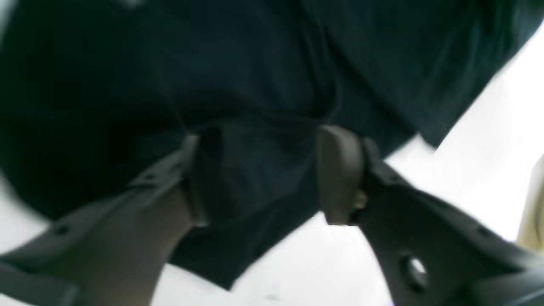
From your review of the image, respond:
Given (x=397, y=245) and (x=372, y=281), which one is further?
(x=372, y=281)

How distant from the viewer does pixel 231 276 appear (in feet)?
0.647

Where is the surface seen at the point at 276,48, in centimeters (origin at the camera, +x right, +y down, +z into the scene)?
(0.0, -7.8, 16.8)

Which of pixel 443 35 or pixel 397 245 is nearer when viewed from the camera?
pixel 397 245

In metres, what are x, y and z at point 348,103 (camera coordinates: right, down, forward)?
(0.059, -0.042, 0.189)

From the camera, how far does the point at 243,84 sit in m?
0.171

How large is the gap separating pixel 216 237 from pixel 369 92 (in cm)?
17.3

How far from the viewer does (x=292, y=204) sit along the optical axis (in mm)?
196

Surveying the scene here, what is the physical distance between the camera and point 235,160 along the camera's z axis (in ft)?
0.590

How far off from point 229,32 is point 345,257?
0.214m

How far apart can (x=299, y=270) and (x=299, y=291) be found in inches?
0.83

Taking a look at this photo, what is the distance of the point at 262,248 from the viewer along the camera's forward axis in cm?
19.9

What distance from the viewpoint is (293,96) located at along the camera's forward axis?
180 mm

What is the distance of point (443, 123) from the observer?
0.205 metres

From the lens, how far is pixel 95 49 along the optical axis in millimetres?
149

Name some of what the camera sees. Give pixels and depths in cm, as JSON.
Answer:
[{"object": "t-shirt", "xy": [255, 85], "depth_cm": 17.2}]

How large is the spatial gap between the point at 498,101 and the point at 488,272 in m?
0.252

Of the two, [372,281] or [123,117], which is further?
[372,281]
